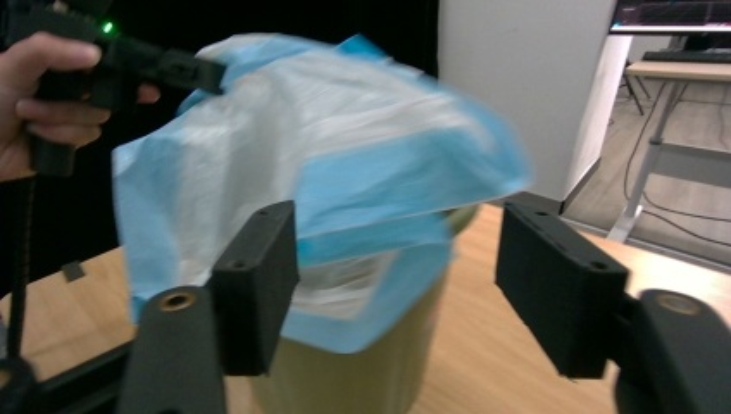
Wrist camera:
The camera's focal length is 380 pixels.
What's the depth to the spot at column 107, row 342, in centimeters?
39.2
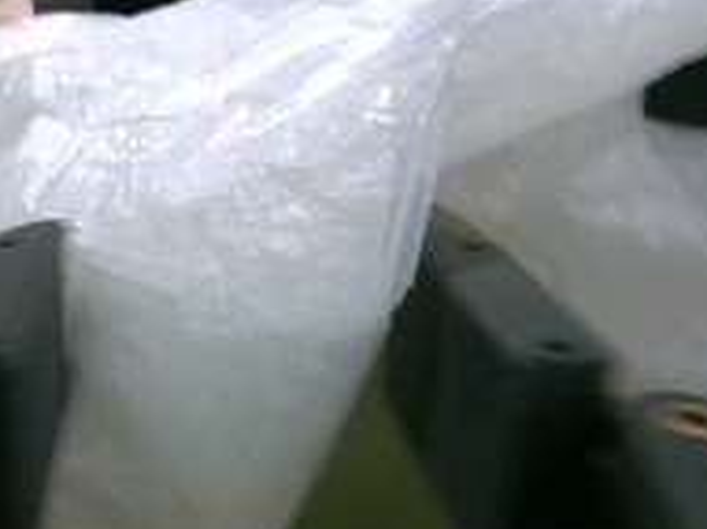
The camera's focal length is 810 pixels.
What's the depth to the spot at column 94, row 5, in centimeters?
174.5
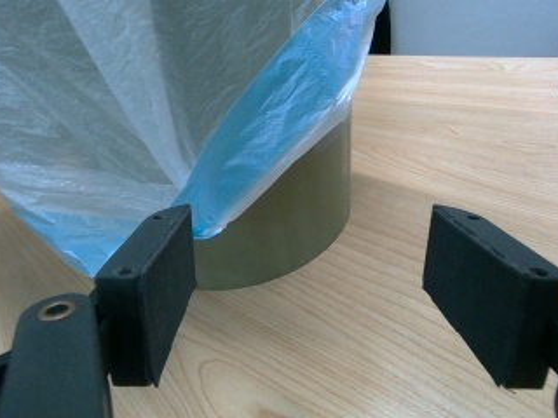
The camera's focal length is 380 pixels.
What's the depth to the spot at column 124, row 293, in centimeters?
6.7
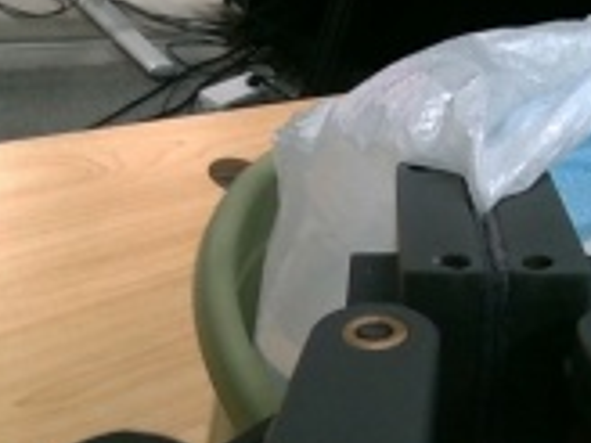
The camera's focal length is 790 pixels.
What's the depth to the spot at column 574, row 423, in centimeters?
8.0
